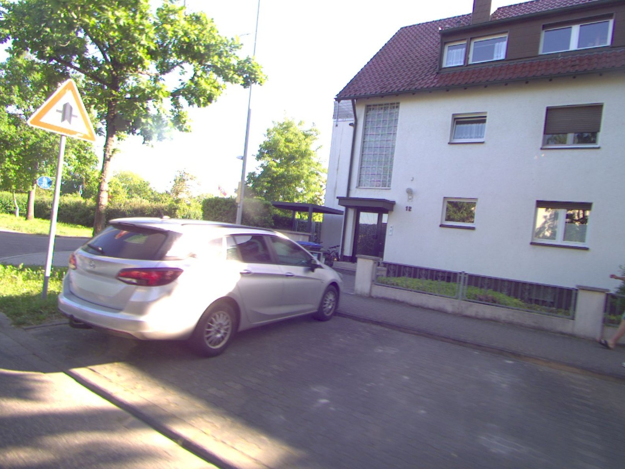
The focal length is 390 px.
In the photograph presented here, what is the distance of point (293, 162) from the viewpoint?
34972mm

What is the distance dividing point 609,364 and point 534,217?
23.5 ft

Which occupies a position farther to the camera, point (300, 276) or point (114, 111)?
point (114, 111)

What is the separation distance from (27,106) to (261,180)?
16.1 m

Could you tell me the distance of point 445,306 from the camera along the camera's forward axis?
8.13m

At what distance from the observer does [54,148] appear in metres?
22.5

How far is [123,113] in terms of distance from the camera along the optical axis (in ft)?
23.5

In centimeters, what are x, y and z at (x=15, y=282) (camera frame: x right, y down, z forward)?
(-495, 78, 663)

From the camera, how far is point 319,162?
35.1 meters

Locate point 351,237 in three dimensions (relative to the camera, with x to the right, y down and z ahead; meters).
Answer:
(1.54, 0.10, 15.07)

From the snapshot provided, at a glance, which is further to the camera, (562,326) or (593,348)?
(562,326)

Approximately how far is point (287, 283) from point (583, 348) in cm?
492

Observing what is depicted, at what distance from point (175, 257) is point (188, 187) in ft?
75.3

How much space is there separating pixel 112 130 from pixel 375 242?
9.69 metres

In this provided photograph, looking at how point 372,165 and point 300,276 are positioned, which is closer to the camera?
point 300,276

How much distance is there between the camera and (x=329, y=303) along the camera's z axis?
21.9 feet

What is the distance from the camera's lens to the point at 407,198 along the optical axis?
546 inches

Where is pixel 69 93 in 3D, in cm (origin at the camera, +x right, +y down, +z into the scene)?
(-333, -186, 548)

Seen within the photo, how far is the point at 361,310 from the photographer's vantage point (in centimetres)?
757

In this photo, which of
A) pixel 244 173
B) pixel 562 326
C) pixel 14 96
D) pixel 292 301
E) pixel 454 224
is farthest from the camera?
pixel 14 96

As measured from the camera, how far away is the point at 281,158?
37.5m

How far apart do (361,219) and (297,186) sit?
747 inches

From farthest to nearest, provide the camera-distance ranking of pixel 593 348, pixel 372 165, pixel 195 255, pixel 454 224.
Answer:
1. pixel 372 165
2. pixel 454 224
3. pixel 593 348
4. pixel 195 255
